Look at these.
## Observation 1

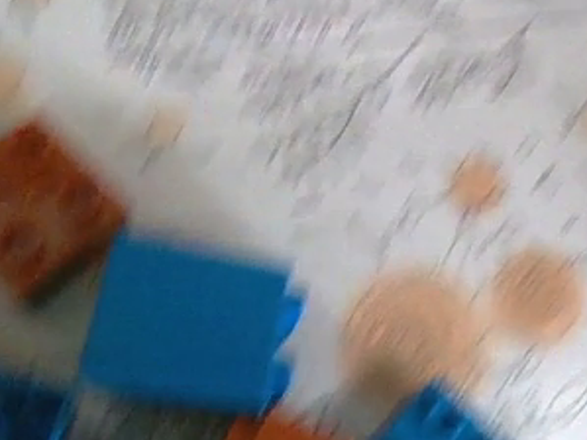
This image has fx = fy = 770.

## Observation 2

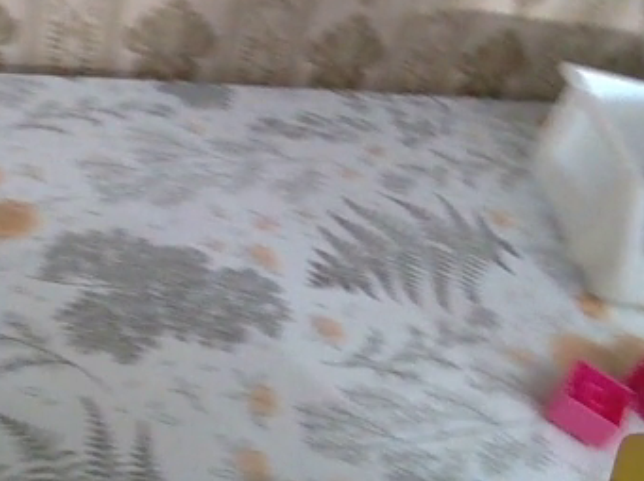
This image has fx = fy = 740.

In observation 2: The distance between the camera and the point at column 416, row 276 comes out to 45 centimeters.
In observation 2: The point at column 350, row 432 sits 35 centimeters from the camera.
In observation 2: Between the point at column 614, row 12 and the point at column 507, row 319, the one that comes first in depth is the point at column 507, row 319.
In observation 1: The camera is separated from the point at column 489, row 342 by 21 centimeters.
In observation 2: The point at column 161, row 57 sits 52 centimeters from the camera.
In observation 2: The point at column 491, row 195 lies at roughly 54 centimeters from the camera.
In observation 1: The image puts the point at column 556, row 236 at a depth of 22 centimeters.
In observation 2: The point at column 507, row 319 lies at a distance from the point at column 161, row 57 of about 30 centimeters.
